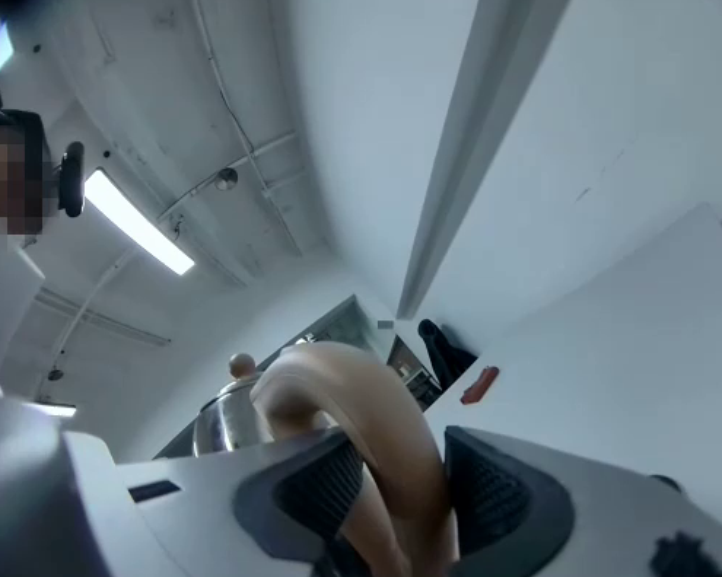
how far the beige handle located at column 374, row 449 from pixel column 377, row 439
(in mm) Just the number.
5
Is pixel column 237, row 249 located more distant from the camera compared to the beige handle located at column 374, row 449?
Yes.
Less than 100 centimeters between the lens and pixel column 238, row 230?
No.
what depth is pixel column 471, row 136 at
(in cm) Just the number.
66.9
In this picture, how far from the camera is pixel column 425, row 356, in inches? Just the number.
98.0
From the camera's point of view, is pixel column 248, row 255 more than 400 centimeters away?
No.
